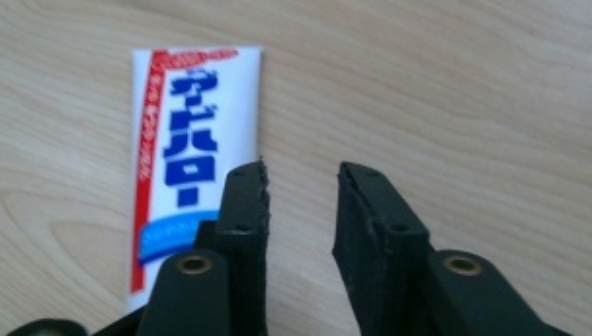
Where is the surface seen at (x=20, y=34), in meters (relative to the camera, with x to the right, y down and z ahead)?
(-0.141, -0.069, 0.207)

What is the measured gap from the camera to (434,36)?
222mm

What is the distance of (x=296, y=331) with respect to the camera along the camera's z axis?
0.502 feet

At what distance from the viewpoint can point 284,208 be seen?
6.86 inches

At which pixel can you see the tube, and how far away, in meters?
(194, 131), 0.161 meters

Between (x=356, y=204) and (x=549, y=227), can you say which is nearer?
(x=356, y=204)

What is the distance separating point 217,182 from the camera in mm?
152

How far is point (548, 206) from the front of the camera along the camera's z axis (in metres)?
0.183

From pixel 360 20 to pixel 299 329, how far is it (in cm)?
15.6

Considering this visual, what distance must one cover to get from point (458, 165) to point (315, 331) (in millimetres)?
94

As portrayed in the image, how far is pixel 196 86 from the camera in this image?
176 mm

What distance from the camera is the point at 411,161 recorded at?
0.188 metres

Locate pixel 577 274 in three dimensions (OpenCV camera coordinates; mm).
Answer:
(108, 41, 171)

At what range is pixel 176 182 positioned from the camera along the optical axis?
151mm

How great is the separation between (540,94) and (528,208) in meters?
0.061

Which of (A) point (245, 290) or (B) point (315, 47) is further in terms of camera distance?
(B) point (315, 47)

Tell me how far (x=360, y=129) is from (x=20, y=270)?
0.494 feet

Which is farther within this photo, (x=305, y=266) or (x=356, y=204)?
(x=305, y=266)
